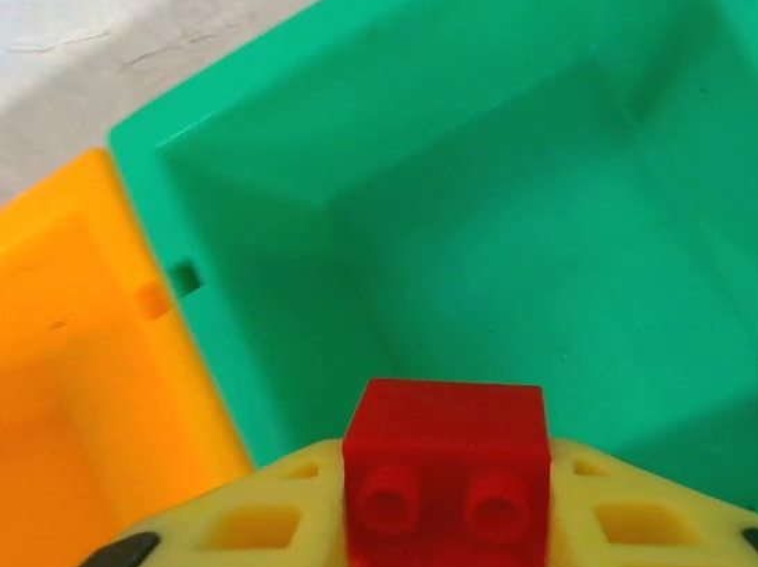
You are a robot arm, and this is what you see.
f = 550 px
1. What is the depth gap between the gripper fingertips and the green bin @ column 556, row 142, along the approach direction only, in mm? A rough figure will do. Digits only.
98
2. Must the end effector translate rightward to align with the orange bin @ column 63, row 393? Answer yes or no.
No.
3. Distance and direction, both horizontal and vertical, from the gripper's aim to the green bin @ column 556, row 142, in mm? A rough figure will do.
34 right / 34 up
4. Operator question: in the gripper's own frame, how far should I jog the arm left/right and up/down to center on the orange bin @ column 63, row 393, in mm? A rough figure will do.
137 left / 54 down
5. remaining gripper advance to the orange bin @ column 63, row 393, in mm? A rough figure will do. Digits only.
87
